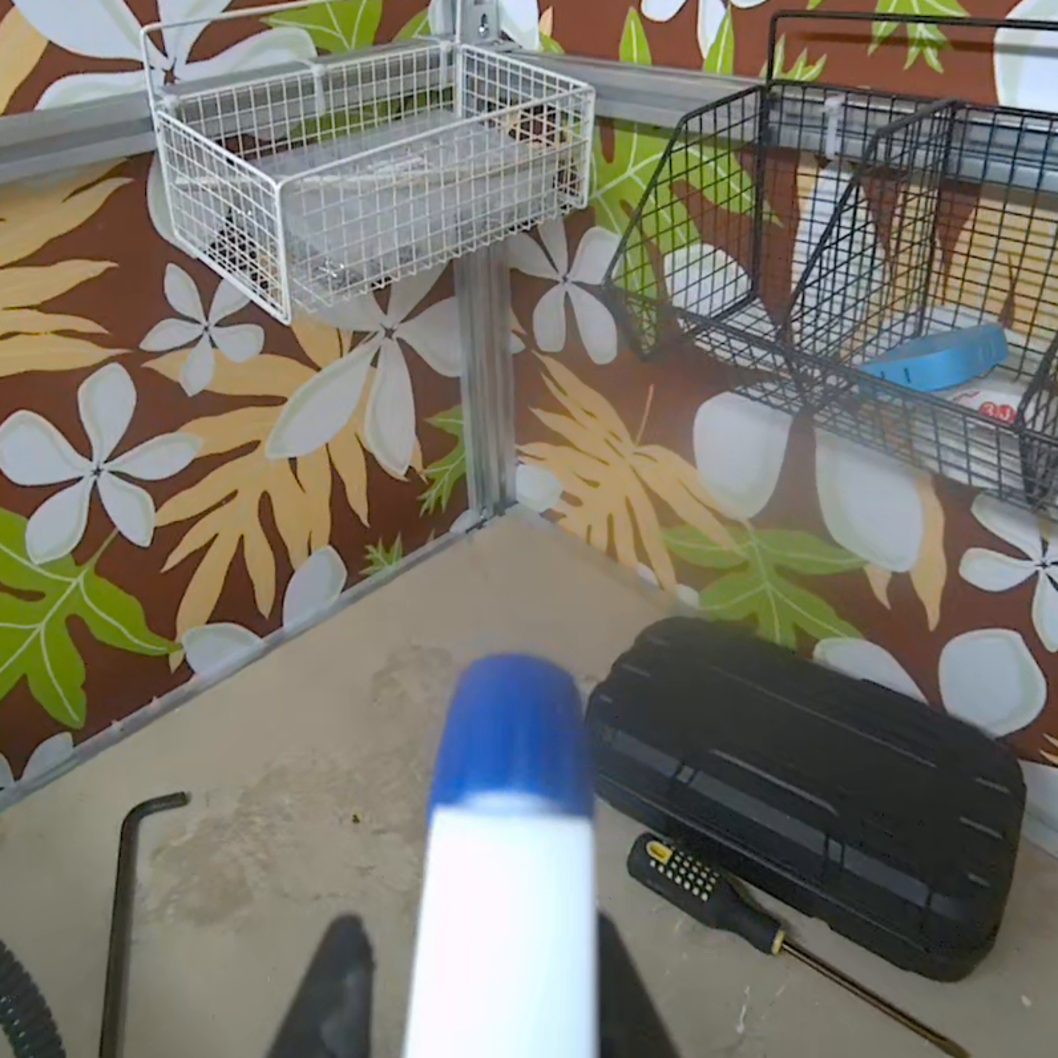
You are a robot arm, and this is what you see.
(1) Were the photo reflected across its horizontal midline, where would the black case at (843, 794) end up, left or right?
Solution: right
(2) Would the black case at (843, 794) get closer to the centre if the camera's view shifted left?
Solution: no
